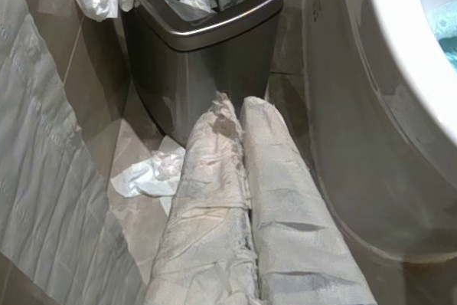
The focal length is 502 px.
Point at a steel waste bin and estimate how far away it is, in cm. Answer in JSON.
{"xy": [200, 28], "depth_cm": 59.6}
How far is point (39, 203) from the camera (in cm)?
28.2
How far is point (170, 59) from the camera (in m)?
0.643
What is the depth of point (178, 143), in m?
0.834
